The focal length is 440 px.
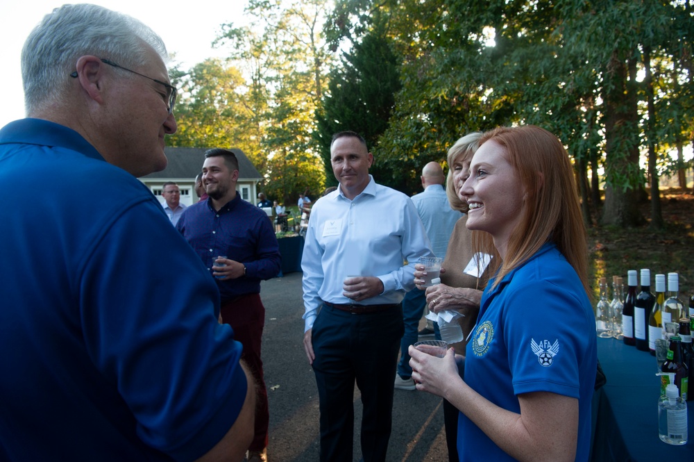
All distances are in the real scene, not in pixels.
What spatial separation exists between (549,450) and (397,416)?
312 cm

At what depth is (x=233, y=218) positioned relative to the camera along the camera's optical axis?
12.2ft

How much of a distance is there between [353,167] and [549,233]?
189 centimetres

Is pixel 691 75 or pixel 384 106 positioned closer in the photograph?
pixel 691 75

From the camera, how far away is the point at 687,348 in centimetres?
218

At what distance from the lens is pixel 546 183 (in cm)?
147

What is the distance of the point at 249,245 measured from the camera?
3.71 m

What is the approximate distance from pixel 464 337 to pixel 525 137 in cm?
146

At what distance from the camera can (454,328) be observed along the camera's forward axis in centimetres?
236

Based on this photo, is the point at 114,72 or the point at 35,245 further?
the point at 114,72

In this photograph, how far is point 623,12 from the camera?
5531mm

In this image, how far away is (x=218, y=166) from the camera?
3.71 metres

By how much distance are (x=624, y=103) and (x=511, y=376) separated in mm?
6768

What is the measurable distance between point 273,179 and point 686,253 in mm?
37072

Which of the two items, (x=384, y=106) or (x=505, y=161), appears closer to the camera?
(x=505, y=161)

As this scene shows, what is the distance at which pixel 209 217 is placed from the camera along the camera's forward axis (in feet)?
12.2

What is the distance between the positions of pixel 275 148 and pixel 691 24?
25143 mm

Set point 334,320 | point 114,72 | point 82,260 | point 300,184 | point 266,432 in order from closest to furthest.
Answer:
point 82,260
point 114,72
point 334,320
point 266,432
point 300,184

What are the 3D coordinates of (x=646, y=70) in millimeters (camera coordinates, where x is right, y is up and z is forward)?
(4404, 2357, 6539)

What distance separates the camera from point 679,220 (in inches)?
528

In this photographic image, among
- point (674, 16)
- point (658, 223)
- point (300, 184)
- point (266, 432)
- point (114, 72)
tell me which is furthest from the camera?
point (300, 184)

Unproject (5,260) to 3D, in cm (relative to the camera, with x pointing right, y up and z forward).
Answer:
(-66, -6, 85)

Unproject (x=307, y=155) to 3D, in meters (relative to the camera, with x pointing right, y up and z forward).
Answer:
(-2.81, 5.32, 31.27)
